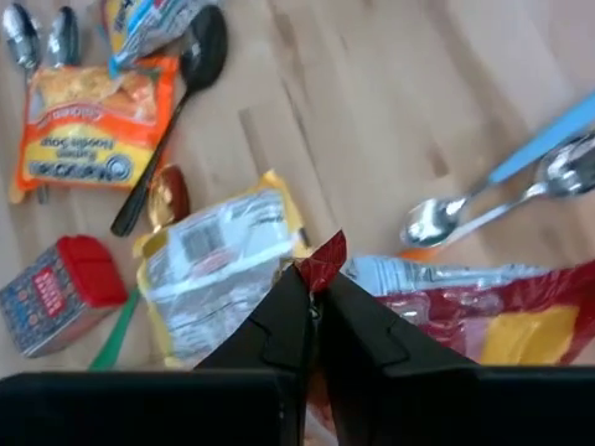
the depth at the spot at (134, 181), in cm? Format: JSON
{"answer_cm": 32.9}

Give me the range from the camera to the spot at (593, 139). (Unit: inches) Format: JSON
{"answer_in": 9.8}

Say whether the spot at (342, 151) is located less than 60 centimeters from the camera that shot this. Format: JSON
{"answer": true}

